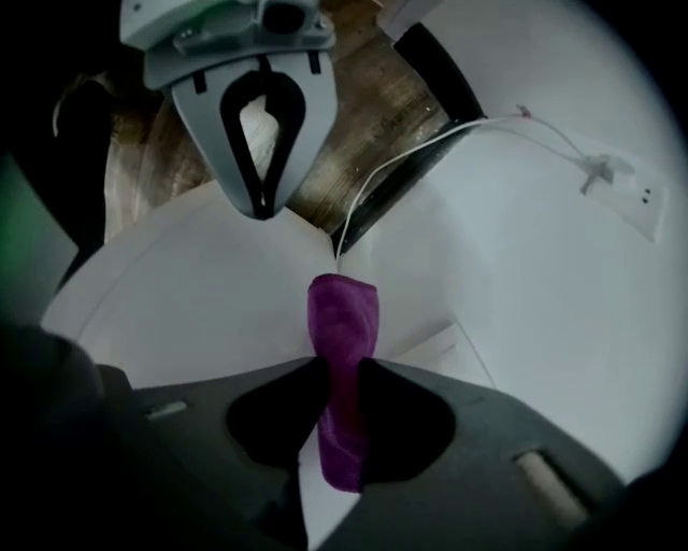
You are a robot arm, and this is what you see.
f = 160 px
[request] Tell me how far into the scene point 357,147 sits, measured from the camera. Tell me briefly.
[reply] Point 357,147 is at a depth of 28.7 centimeters.
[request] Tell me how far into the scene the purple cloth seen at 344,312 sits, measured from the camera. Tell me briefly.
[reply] The purple cloth seen at 344,312 is at a depth of 10.4 centimeters.
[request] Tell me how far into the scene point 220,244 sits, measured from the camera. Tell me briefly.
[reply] Point 220,244 is at a depth of 15.4 centimeters.
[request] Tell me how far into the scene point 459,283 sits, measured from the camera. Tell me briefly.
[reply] Point 459,283 is at a depth of 13.8 centimeters.
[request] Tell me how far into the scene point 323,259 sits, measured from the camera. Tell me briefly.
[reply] Point 323,259 is at a depth of 29.6 centimeters.
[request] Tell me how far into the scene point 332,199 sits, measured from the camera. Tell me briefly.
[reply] Point 332,199 is at a depth of 35.5 centimeters.
